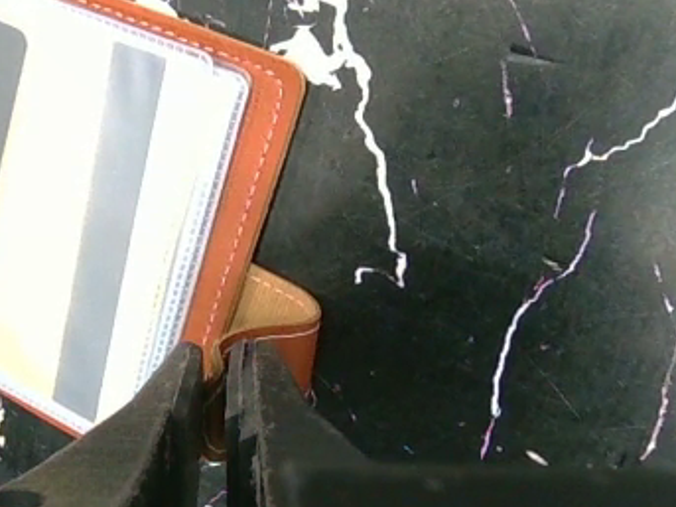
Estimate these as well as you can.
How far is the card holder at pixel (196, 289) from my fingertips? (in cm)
2.1 cm
